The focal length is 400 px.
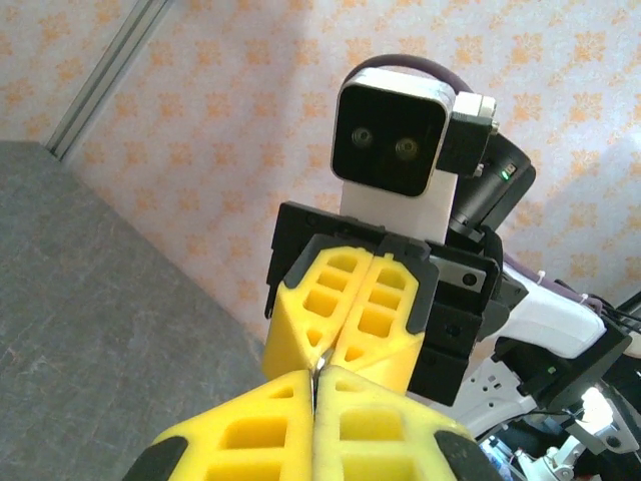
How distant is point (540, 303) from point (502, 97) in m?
0.475

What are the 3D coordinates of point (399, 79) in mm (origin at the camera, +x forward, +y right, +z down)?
(150, 32, -62)

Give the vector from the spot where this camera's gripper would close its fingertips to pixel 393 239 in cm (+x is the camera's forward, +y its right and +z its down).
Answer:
(7.1, 3.1, -3.5)

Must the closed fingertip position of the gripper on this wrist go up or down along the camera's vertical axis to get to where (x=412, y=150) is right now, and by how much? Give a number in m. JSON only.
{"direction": "up", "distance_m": 0.070}

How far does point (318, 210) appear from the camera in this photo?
0.597ft

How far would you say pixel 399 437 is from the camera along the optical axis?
71 mm

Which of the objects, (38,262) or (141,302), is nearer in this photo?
(38,262)

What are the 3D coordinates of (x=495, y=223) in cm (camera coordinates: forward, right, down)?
(26.5, 12.1, -1.2)

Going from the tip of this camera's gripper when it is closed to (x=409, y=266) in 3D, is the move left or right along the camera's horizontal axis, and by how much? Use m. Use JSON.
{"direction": "right", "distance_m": 0.034}

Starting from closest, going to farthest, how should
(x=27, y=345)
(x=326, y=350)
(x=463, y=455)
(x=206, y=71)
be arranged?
(x=463, y=455) → (x=326, y=350) → (x=27, y=345) → (x=206, y=71)

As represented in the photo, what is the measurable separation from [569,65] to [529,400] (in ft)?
1.838

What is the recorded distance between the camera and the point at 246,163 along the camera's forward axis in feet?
2.536

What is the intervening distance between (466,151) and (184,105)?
722 millimetres

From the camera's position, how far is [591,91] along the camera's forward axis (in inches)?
26.19

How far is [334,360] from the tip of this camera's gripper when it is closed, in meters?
0.017

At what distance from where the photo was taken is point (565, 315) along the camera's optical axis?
0.370 m

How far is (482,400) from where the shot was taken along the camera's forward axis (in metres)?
0.464

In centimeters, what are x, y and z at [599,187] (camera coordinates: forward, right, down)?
(69.7, 50.7, -9.6)

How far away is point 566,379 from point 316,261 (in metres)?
0.405

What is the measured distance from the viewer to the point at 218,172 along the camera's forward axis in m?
0.784

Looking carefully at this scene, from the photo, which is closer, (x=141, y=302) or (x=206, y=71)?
(x=141, y=302)

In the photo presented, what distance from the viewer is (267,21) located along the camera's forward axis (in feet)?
2.333

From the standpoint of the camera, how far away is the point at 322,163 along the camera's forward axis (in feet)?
2.477

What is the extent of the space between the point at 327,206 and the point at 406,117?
0.625 meters

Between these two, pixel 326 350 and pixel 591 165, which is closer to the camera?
pixel 326 350

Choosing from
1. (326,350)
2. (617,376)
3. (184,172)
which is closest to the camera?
(326,350)

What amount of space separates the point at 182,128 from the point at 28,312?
1.440 ft
